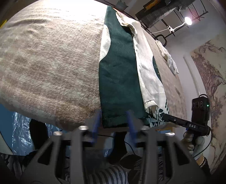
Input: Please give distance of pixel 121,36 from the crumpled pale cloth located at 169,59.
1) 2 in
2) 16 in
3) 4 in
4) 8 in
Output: 2
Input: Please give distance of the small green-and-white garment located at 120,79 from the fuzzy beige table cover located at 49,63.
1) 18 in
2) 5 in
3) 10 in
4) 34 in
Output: 2
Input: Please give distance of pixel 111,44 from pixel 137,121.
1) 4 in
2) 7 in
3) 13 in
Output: 2
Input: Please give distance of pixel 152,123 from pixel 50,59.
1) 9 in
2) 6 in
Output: 1
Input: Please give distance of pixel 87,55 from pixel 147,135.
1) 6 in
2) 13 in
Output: 1
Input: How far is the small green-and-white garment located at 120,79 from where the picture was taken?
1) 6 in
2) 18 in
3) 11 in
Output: 1
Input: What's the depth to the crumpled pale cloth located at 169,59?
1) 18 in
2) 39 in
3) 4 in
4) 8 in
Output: 1
